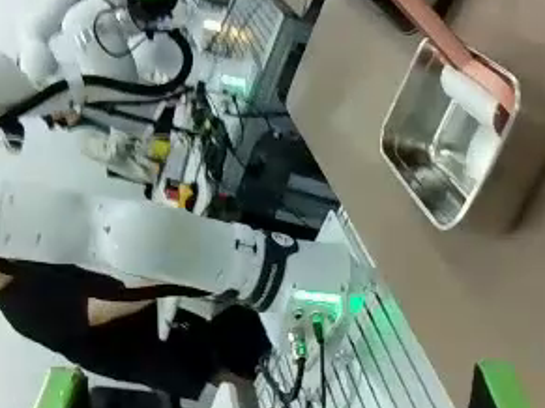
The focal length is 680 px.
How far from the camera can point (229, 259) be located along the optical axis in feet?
3.244

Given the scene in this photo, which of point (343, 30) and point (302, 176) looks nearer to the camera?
point (343, 30)

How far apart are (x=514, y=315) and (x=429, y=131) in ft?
0.707

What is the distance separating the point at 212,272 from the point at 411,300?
16.75 inches

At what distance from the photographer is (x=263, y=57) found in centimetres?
209.5

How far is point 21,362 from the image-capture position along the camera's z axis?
131.25 inches

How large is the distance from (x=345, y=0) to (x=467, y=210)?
606 mm

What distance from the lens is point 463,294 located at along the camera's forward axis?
54.3cm

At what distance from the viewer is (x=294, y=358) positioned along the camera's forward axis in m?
1.013

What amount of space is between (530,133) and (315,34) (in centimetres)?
67.4

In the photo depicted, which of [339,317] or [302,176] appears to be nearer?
[339,317]

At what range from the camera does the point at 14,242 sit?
2.986 ft

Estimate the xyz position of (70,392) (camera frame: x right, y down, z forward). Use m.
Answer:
(-0.040, 0.037, 0.128)

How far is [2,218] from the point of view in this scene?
896mm

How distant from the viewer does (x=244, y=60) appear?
7.382 ft

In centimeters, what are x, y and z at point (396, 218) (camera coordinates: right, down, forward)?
(12.5, 1.4, 68.2)

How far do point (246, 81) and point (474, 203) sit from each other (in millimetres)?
1702

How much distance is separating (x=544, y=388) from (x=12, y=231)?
28.79 inches

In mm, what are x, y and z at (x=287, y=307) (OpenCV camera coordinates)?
(22, 156, 1019)

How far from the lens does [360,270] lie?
1.027 meters
